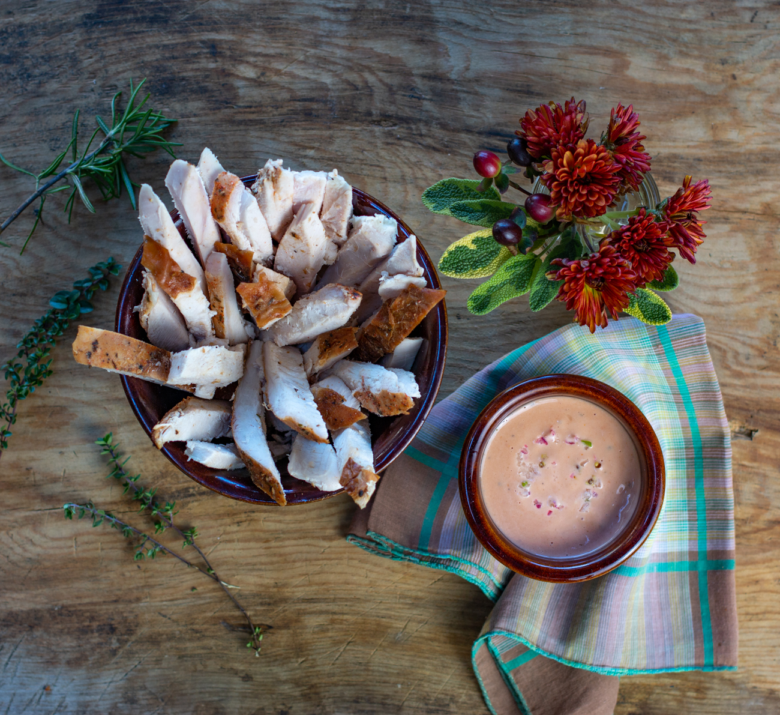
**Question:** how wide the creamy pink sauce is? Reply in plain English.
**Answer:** The creamy pink sauce: about 10.2 cm.

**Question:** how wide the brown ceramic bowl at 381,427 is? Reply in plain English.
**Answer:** The brown ceramic bowl at 381,427: about 19.0 cm.

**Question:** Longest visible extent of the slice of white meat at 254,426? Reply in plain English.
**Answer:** Estimated 9.0 cm.

